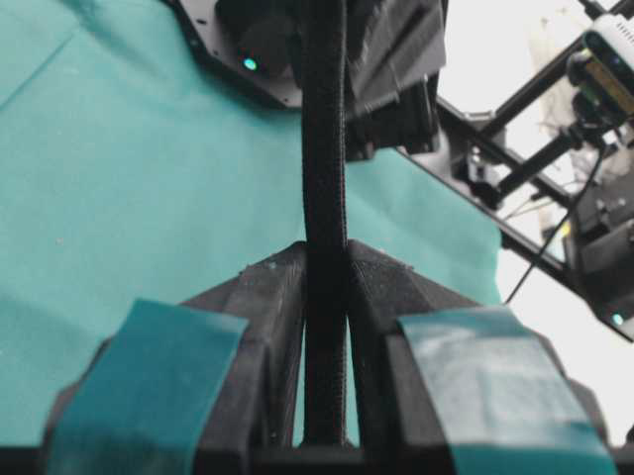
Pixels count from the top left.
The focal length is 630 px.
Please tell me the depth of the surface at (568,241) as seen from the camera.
roughly 77.0 centimeters
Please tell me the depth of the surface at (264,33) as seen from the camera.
roughly 57.9 centimeters
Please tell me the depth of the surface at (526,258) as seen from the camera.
roughly 72.1 centimeters
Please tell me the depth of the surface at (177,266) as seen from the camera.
roughly 43.6 centimeters
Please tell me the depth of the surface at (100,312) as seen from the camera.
roughly 38.3 centimeters
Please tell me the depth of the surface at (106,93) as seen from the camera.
roughly 48.9 centimeters
